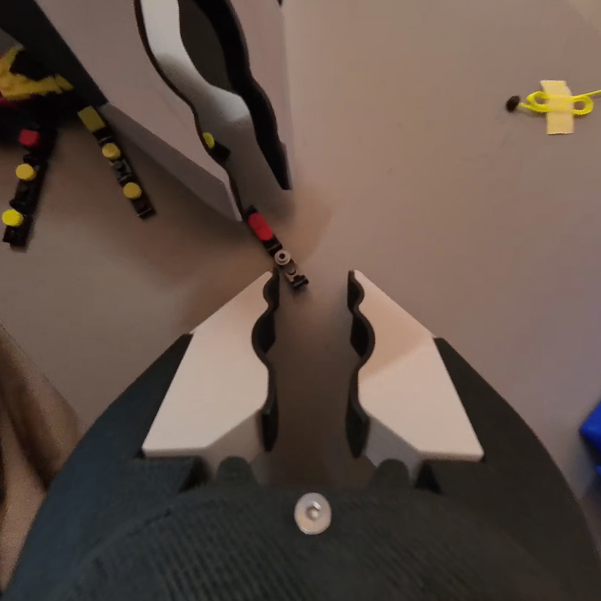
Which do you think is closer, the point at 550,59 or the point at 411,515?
the point at 411,515

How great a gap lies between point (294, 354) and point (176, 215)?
3.79 inches

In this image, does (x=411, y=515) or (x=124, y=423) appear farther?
(x=124, y=423)

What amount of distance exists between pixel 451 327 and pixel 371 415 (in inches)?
4.46

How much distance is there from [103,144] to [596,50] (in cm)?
29.5

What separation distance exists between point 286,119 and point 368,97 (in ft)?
0.260

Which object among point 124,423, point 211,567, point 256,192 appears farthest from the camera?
point 256,192

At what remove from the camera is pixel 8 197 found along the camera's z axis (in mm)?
167

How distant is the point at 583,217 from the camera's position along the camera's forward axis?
0.556 ft

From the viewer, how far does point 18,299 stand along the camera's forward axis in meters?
0.161

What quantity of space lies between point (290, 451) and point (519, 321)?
139mm

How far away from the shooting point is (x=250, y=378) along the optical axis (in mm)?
80

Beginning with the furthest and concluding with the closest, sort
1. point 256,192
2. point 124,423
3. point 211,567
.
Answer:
point 256,192
point 124,423
point 211,567

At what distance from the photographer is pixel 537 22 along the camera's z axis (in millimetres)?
184

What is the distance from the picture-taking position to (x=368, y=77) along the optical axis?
179mm

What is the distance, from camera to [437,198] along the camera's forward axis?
170mm

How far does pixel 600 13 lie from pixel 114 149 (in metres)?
0.304

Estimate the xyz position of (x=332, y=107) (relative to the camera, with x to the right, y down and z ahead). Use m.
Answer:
(0.019, -0.110, 0.176)

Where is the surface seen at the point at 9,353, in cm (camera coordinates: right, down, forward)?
(-14.2, 2.6, 15.9)

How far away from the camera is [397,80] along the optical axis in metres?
0.179

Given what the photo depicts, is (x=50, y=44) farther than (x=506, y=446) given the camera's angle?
Yes

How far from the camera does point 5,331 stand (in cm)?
16.0

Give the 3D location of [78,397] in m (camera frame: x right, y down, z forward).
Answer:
(-0.107, 0.047, 0.155)
